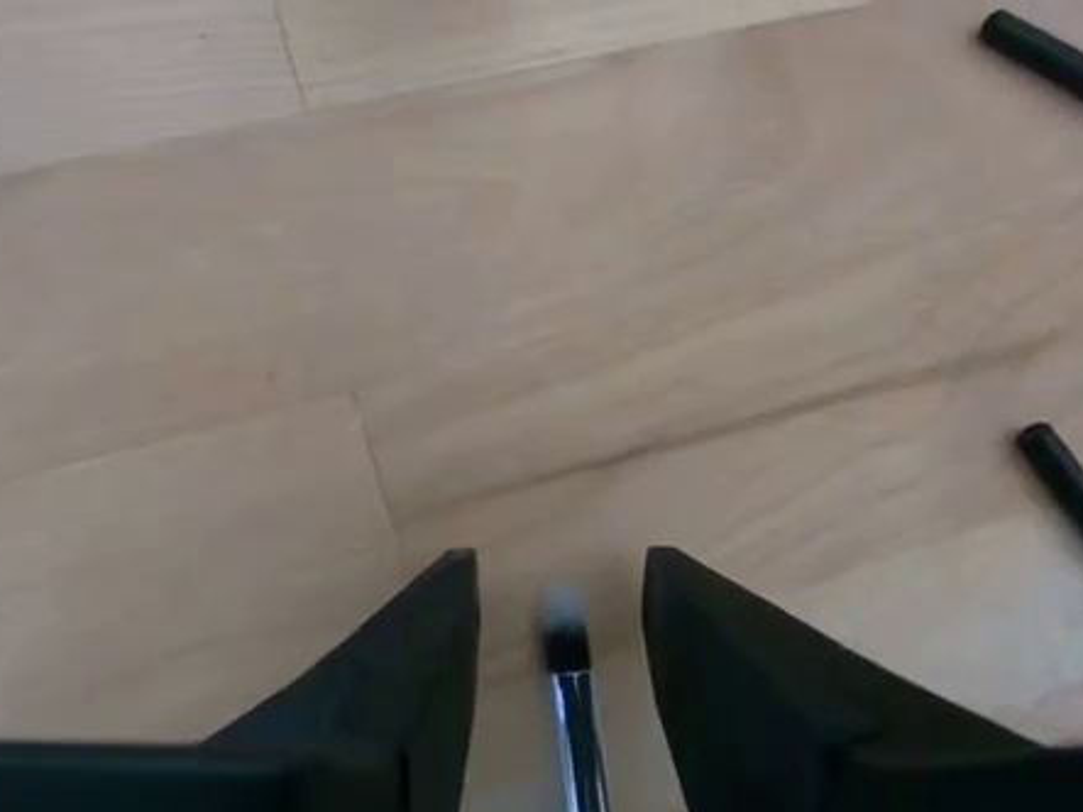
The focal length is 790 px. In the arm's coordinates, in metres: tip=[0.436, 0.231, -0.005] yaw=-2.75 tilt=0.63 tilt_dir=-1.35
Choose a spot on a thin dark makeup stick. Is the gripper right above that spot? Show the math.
Thin dark makeup stick: at (568, 712)
Going straight down, the gripper lands at: (551, 576)
Error right in the picture ≈ 0.001 m
Error up in the picture ≈ -0.018 m
Picture right, in the arm's axes = (cos(yaw), sin(yaw)) = (cos(-2.75), sin(-2.75)) = (-0.924, -0.382)
Picture up, in the arm's axes = (-sin(yaw), cos(yaw)) = (0.382, -0.924)
Move = error right * picture right + error up * picture up = 0.001 * (-0.924, -0.382) + (-0.018) * (0.382, -0.924) = (-0.008, 0.016) m
Target = tip + move = (0.436, 0.231) + (-0.008, 0.016) = (0.428, 0.247) m
Distance to move = sqrt((-0.008)^2 + 0.016^2) = 0.018 m
Lined up (within 0.02 m)? 0.018 < 0.02, so yes
